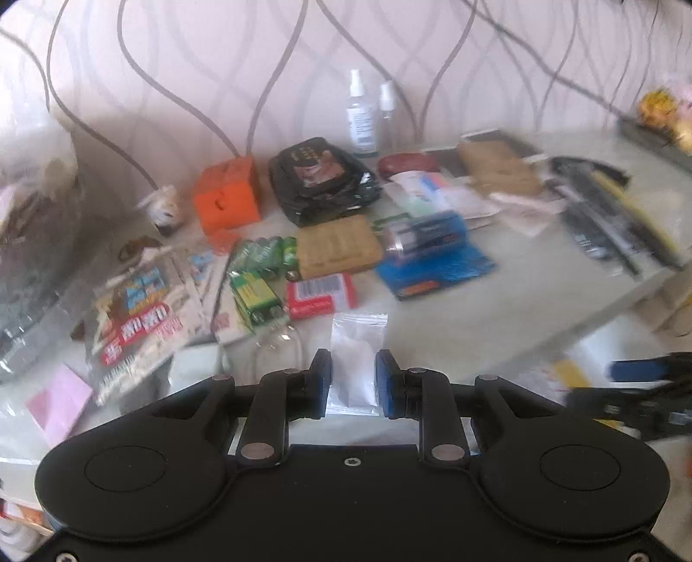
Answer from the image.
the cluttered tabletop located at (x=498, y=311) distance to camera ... 19.6 centimetres
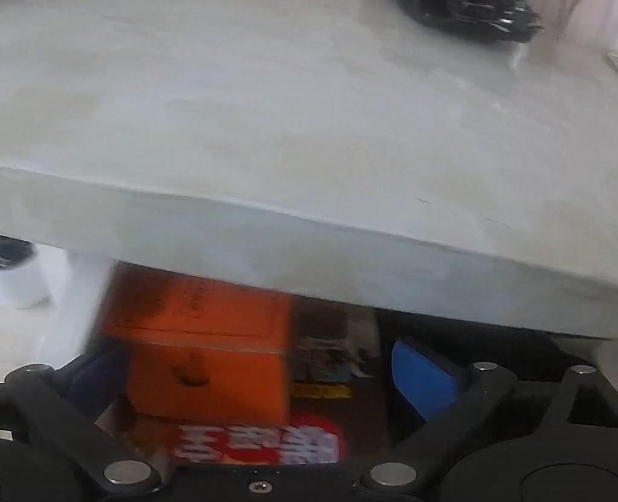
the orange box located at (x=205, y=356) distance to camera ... 15.2 centimetres
